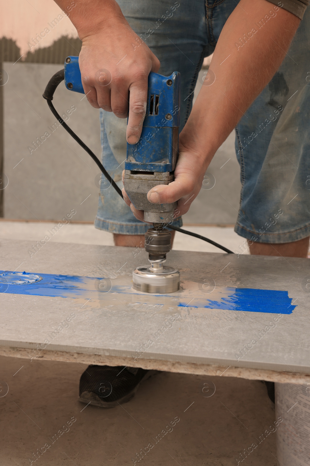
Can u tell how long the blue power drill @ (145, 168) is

approximately 0.366m

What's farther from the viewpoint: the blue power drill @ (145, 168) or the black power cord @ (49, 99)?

the black power cord

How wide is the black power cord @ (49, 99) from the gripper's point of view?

approximately 0.007m

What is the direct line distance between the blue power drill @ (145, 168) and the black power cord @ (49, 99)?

approximately 0.254m

